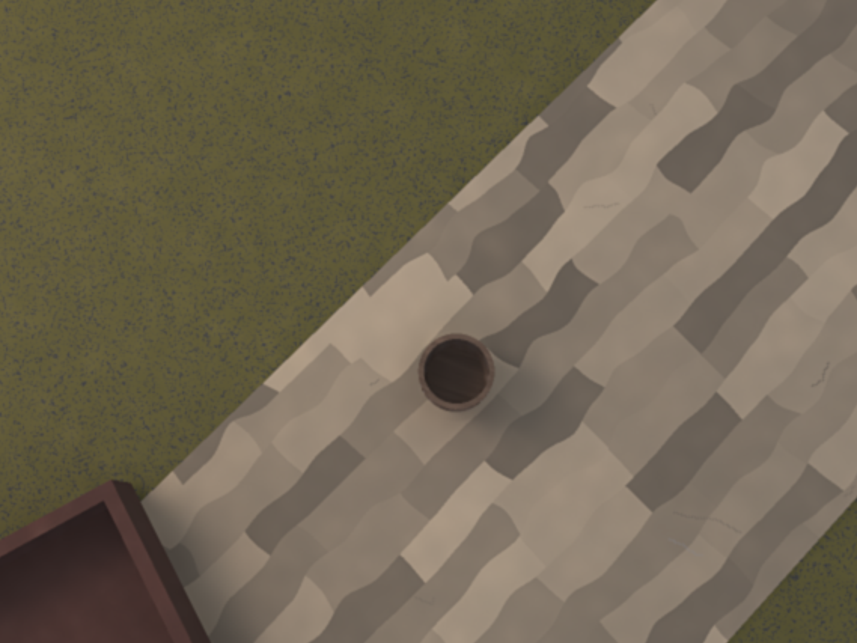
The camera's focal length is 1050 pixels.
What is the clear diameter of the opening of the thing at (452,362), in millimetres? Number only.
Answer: 26
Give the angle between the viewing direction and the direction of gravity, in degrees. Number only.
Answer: 11
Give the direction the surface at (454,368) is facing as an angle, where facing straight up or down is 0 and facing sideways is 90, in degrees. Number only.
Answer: 0
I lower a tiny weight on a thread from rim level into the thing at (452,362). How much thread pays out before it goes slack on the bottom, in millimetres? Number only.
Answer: 18
